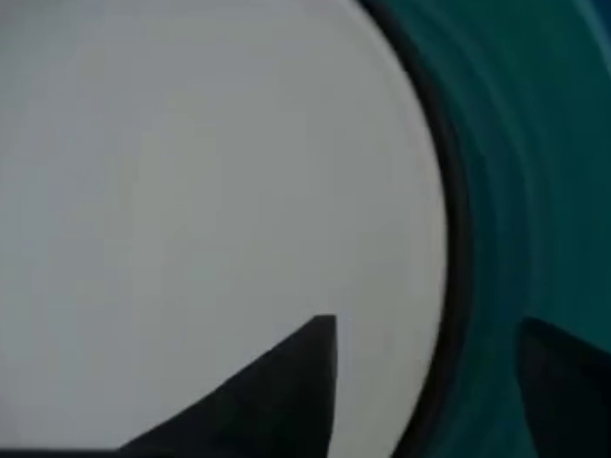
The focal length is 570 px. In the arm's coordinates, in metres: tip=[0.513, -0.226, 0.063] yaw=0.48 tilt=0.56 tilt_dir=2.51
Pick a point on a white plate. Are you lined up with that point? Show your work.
White plate: at (141, 183)
Going straight down, the gripper lands at: (479, 343)
Gap right in the picture: about -0.116 m
Gap up in the picture: about 0.056 m
Picture right, in the arm's axes = (cos(yaw), sin(yaw)) = (cos(0.48), sin(0.48)) = (0.887, 0.462)
Picture up, in the arm's axes = (-sin(yaw), cos(yaw)) = (-0.462, 0.887)
Move = gap right * picture right + gap up * picture up = -0.116 * (0.887, 0.462) + 0.056 * (-0.462, 0.887) = (-0.129, -0.004) m
New position = tip + move = (0.513, -0.226) + (-0.129, -0.004) = (0.384, -0.230) m
Distance to move = sqrt((-0.129)^2 + (-0.004)^2) = 0.129 m
Lined up (within 0.02 m)? 0.129 >= 0.02, so no
